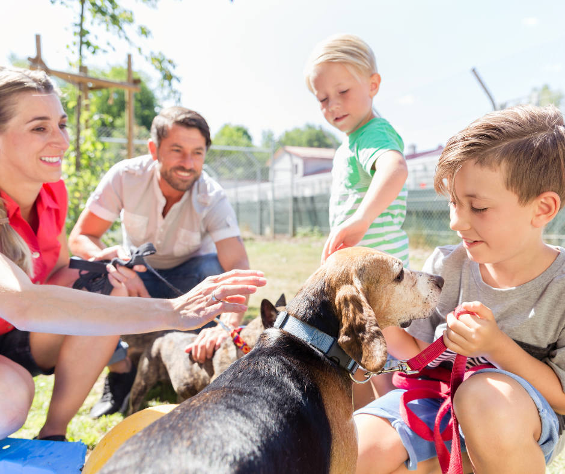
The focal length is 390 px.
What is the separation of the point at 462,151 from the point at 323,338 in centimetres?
121

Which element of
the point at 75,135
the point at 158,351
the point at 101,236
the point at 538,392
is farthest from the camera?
the point at 75,135

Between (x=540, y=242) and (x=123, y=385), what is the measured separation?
11.8ft

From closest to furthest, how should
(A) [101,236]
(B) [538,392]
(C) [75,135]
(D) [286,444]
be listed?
1. (D) [286,444]
2. (B) [538,392]
3. (A) [101,236]
4. (C) [75,135]

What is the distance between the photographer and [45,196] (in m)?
3.04

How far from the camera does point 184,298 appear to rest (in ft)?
7.06

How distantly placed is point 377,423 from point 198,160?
3.16 m

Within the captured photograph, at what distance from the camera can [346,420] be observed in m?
1.95

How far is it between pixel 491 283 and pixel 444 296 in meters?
0.30

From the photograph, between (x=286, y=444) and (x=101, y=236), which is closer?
(x=286, y=444)

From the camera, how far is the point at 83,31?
22.4 feet

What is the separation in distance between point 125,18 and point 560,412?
8219 millimetres

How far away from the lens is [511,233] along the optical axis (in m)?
1.94

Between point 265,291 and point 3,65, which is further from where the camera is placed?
point 265,291

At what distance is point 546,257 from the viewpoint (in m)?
2.08

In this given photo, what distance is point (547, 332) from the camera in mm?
1979

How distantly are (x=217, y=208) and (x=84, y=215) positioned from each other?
1.45 m

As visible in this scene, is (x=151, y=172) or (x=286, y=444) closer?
(x=286, y=444)

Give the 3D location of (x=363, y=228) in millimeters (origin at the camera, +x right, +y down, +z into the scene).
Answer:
(530, -57, 2551)

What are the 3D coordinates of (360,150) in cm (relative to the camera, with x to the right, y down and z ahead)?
(63, -70, 312)

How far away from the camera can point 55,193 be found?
126 inches

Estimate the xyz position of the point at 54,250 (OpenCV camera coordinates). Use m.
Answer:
(-1.84, 0.11, 3.14)

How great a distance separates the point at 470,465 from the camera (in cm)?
220
